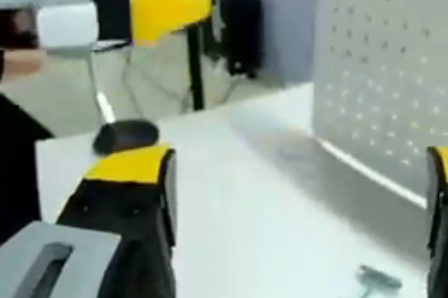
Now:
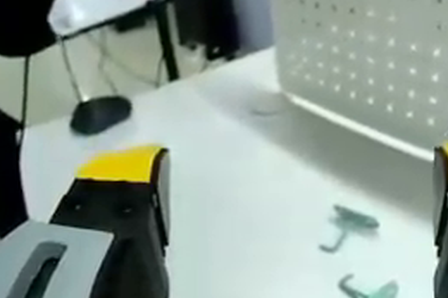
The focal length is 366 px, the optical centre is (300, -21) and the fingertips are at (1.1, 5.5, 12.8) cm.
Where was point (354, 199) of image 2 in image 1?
[379, 259]
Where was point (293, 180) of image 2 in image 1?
[319, 231]
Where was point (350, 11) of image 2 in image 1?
[385, 55]
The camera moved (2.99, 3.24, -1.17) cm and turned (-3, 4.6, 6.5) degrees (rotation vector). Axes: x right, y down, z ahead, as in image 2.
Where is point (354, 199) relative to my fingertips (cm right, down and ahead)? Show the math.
In image 1: (379, 259)
Lens distortion: too large to triangulate
Depth by eye ~ 29.7 cm
Right of the camera ~ 5.1 cm
Down from the camera ~ 20.8 cm
From the fingertips = (right, down, depth) - fingertips = (5.1, 20.8, 29.7) - (1.1, 5.5, 12.8) = (4.0, 15.3, 16.9) cm
If I closed now, would that point be between the fingertips? no
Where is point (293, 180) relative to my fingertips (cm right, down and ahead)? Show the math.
In image 1: (319, 231)
Lens distortion: too large to triangulate
Depth by eye ~ 33.4 cm
Right of the camera ~ -0.7 cm
Down from the camera ~ 20.6 cm
From the fingertips = (right, down, depth) - fingertips = (-0.7, 20.6, 33.4) - (1.1, 5.5, 12.8) = (-1.8, 15.1, 20.6) cm
If I closed now, would that point be between the fingertips? no
